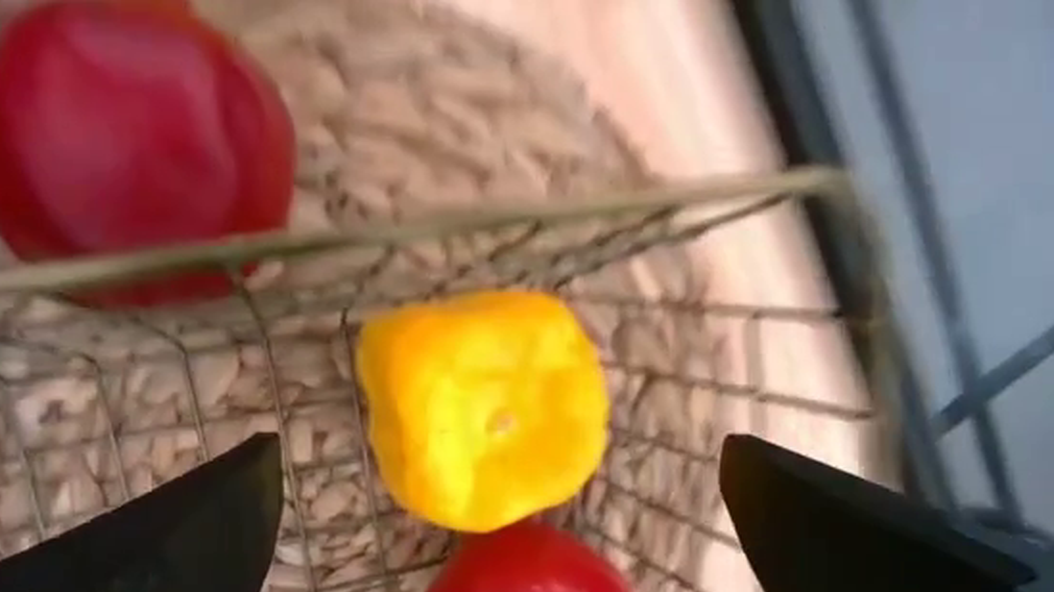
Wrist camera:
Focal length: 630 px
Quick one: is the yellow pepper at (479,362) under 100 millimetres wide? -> yes
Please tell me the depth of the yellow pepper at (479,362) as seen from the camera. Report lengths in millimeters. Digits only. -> 175
